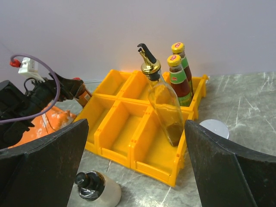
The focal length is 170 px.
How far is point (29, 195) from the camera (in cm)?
7.5
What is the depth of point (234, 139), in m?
0.428
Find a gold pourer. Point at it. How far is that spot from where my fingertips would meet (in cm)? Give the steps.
Where the fingertips would meet: at (135, 123), depth ~ 14.9 cm
Gold pourer: at (164, 104), depth ~ 34.4 cm
Forward = object depth - fingertip depth = 34.4 - 14.9 = 19.5 cm
Right of the fingertips ~ 5.1 cm
Down from the fingertips ~ -1.5 cm
Distance = sqrt(forward**2 + right**2 + down**2) = sqrt(19.5**2 + 5.1**2 + (-1.5)**2) = 20.2 cm
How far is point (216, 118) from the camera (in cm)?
48.1
